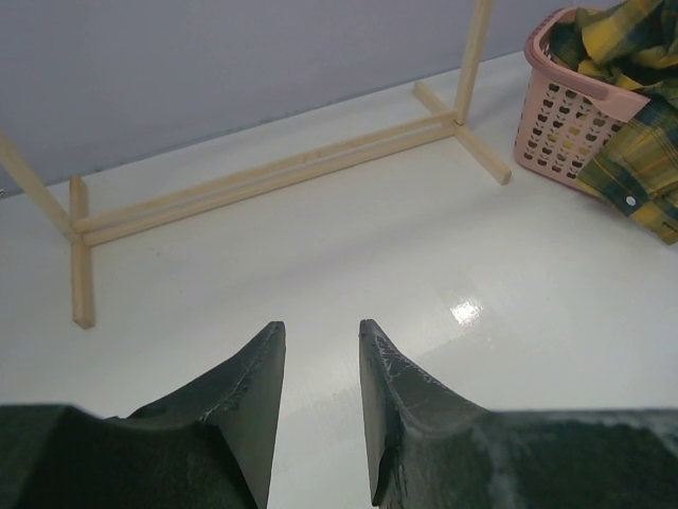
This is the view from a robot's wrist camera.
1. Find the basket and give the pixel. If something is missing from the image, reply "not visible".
(561, 118)
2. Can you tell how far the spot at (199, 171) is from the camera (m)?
0.655 meters
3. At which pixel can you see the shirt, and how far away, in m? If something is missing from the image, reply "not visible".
(636, 159), 0.479 meters
